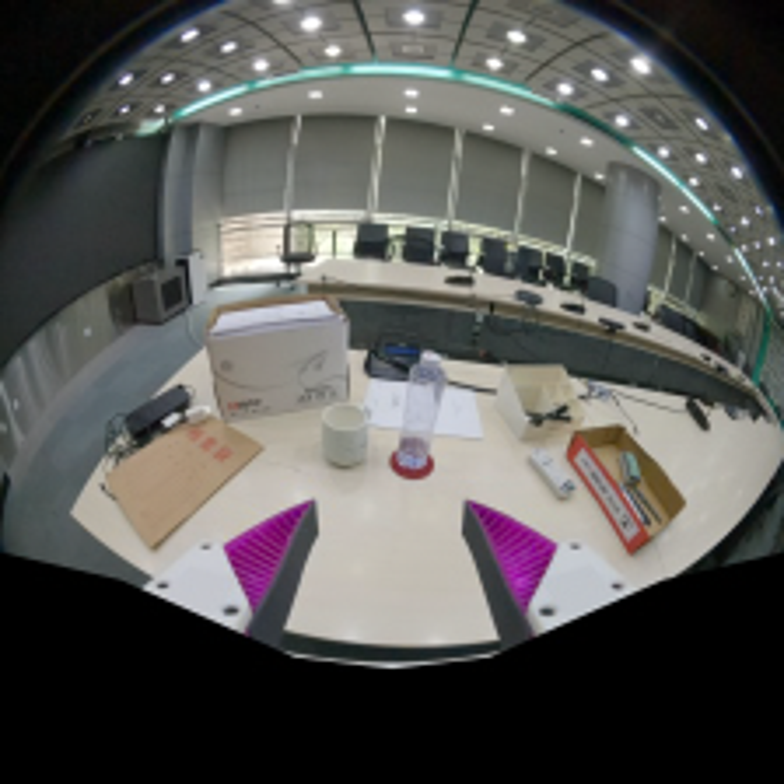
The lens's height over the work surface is 0.46 metres.
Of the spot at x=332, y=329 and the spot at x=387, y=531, the spot at x=332, y=329 is higher.
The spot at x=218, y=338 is 0.22 metres above the work surface.
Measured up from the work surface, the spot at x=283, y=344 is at 0.18 metres.
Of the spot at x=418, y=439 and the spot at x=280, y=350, the spot at x=418, y=439 is lower.
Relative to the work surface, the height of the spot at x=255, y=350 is 0.18 metres.
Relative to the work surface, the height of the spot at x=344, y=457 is 0.03 metres.
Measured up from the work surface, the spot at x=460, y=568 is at 0.00 metres.
